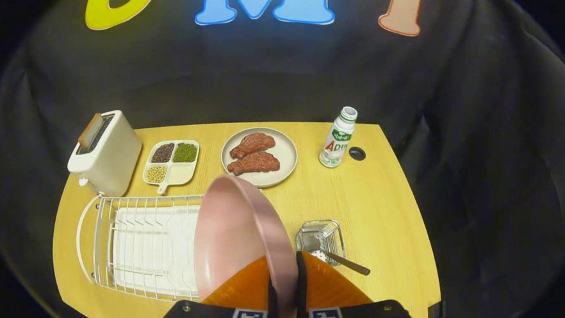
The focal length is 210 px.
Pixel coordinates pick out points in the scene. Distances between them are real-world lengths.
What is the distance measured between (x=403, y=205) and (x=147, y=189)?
2.250 feet

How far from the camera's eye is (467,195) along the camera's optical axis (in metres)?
0.533

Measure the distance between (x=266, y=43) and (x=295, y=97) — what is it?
0.207 meters

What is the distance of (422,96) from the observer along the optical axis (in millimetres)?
628

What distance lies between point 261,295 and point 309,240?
0.337 meters

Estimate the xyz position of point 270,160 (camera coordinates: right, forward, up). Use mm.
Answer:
(-32, 535, -4)

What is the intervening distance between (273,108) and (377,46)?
382 mm

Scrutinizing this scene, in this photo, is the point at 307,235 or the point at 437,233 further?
the point at 437,233

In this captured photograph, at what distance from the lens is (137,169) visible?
20.19 inches

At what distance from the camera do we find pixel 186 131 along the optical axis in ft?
2.046

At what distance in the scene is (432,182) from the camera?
2.350 ft

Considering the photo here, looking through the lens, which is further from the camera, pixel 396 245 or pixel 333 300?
pixel 396 245

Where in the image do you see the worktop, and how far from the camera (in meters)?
(386,202), 0.484 meters

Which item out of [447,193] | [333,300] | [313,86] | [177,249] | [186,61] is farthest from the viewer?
[447,193]

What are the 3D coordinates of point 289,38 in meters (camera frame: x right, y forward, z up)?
(0.013, 0.445, 0.346)

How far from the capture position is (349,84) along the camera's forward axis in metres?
0.569

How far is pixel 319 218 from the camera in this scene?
1.478ft

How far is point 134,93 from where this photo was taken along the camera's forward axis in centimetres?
51.4
